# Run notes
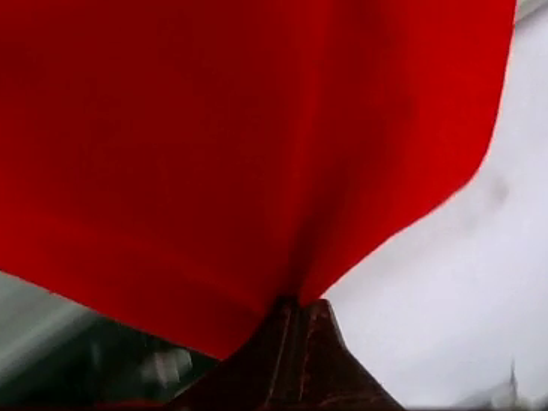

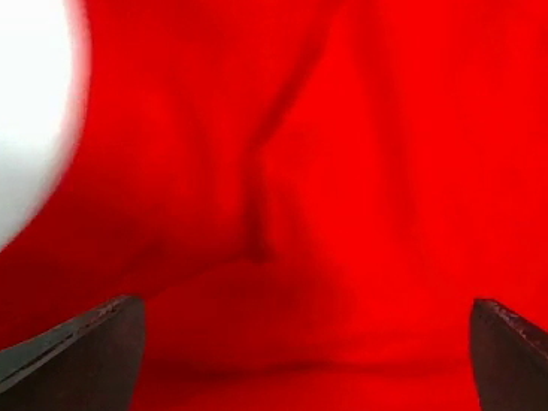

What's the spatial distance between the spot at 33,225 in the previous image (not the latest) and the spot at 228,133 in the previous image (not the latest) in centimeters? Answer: 5.1
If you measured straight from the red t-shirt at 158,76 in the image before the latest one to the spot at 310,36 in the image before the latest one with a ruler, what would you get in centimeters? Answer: 3.4
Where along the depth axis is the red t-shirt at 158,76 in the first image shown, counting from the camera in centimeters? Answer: 13.2
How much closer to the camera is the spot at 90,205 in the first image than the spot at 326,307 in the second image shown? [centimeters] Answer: 10.1
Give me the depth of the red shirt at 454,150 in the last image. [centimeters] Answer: 24.9
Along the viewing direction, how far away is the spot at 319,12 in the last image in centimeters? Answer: 22.7
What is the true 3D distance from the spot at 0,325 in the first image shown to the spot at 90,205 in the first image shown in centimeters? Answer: 7.5
